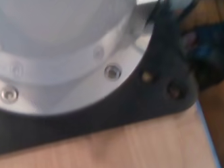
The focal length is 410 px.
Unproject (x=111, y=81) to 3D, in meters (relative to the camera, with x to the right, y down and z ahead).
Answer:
(0.000, -0.001, 0.199)

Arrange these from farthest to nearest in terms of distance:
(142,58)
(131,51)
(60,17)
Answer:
1. (142,58)
2. (131,51)
3. (60,17)

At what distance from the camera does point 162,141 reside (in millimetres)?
226

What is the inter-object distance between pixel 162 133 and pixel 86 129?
5.0 centimetres

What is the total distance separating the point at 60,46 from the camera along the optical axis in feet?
0.412

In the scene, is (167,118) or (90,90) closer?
(90,90)

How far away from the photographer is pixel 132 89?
209mm

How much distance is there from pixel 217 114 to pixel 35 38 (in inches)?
39.19

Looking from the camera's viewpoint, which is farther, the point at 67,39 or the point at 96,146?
the point at 96,146

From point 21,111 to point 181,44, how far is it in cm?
9.6

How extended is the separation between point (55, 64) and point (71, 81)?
0.082 ft

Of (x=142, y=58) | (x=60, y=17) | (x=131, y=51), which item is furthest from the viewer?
(x=142, y=58)

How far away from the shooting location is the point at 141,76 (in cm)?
21.1

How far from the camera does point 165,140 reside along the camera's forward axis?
22.6cm

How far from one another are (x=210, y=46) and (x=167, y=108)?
0.145 feet

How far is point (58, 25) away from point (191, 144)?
0.138 m

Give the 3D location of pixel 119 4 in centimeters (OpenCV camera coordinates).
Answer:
(0.2, -2.2, 11.7)

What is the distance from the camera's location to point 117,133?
224 millimetres

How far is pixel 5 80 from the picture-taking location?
155 mm

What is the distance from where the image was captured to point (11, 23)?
0.109m

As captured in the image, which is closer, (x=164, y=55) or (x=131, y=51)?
(x=131, y=51)

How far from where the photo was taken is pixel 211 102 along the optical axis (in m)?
1.071

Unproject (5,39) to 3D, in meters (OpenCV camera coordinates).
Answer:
(-0.031, -0.013, 0.119)
